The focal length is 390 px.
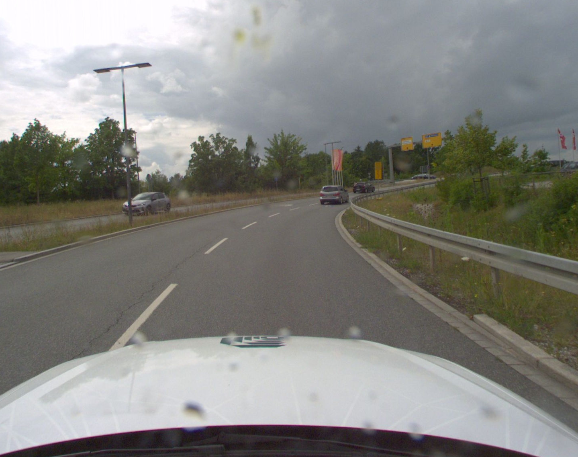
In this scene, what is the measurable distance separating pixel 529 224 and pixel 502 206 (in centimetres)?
488

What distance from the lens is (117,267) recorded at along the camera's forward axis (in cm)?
742

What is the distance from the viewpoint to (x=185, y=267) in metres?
7.66

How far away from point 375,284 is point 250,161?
4309 centimetres

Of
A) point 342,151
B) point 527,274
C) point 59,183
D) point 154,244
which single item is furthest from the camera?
point 342,151

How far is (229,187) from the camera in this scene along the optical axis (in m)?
53.1

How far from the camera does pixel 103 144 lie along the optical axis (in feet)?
136

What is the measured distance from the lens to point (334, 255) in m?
9.27

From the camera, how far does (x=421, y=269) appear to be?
295 inches

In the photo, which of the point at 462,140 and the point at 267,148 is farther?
the point at 267,148

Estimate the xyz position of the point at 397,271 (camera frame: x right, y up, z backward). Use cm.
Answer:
(191, -74, -741)

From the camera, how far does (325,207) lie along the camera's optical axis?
1157 inches

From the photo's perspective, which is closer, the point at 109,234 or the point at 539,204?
the point at 109,234

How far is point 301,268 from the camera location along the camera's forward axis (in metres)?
7.76

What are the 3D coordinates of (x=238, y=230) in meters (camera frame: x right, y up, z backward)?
(-1.91, -0.05, -14.41)

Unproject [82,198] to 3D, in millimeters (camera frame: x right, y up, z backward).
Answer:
(-23665, 3290, -42031)

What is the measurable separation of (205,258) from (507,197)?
1625 cm

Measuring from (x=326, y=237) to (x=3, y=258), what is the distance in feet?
28.5

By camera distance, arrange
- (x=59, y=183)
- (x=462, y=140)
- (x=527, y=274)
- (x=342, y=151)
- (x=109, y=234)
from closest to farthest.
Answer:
(x=527, y=274)
(x=109, y=234)
(x=462, y=140)
(x=59, y=183)
(x=342, y=151)

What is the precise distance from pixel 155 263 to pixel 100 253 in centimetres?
197

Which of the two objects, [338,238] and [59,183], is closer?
[338,238]

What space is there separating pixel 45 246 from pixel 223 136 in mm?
43960

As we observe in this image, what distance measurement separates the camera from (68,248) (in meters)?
9.74
